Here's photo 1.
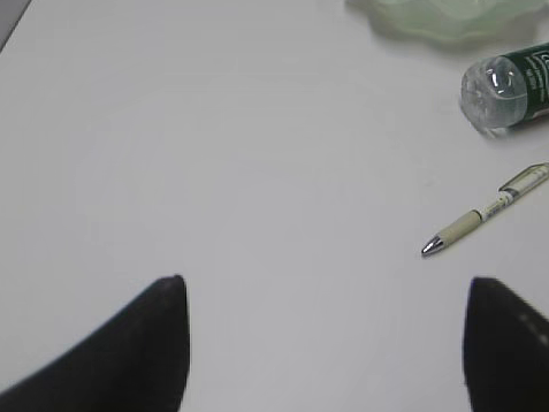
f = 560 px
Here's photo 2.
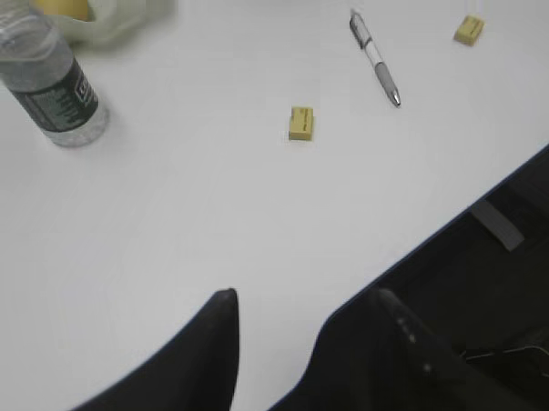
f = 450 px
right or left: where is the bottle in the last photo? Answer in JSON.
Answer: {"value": "left"}
